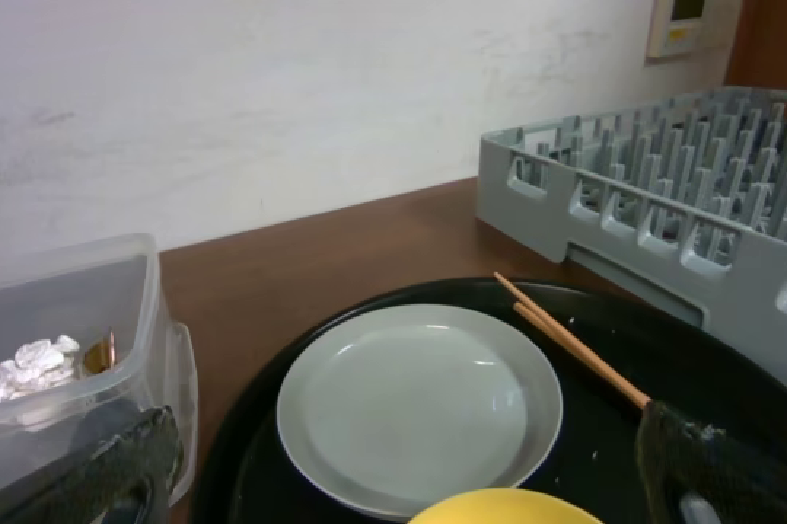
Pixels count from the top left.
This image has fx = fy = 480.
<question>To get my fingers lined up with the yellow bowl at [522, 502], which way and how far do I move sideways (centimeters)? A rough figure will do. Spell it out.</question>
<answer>Right five centimetres.</answer>
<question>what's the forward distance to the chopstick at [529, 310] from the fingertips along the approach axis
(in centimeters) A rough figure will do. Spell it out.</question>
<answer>Twenty-seven centimetres.</answer>
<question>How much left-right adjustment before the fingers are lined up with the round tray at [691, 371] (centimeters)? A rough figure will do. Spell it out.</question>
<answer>Right twenty centimetres.</answer>
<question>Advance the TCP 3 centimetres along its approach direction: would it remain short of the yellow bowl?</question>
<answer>Yes.</answer>
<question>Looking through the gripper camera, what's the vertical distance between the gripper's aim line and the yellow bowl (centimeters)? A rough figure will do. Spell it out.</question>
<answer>Down twelve centimetres.</answer>
